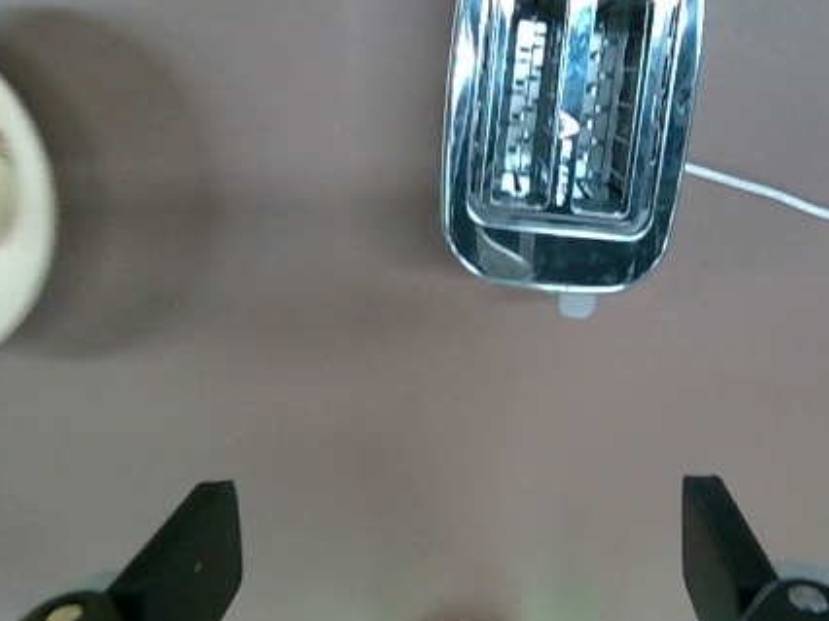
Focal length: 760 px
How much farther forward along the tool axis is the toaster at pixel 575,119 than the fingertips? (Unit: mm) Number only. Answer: 323
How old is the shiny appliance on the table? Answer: I can't tell its age from the photo.
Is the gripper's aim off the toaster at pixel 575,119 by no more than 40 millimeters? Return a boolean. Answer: False
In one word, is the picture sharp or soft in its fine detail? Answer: Soft
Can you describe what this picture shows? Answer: A shiny two-slot toaster with a white cord sits on a plain greyish-brown surface, with part of a round white object at the left edge and two dark gripper fingers at the bottom.
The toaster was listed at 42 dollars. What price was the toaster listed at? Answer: 42 dollars
